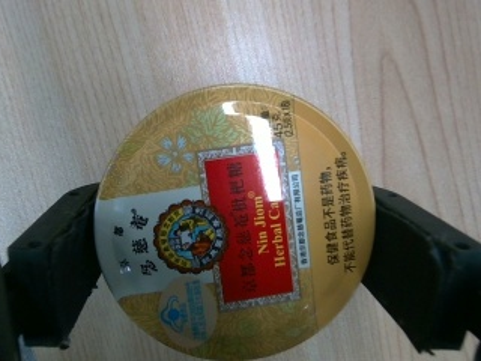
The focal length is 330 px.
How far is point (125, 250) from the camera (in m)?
0.074
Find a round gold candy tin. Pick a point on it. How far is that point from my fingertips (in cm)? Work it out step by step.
Where the fingertips would meet: pixel (223, 199), depth ≈ 11.2 cm
Round gold candy tin: pixel (235, 212), depth ≈ 7.3 cm
Ahead = object depth - fingertip depth = 7.3 - 11.2 = -3.9 cm
Right of the fingertips ≈ -0.1 cm
Down from the fingertips ≈ 0.1 cm
Distance = √(ahead² + right² + down²) = √((-3.9)² + (-0.1)² + 0.1²) = 3.9 cm
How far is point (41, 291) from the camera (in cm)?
6.4
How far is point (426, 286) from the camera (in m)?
0.065
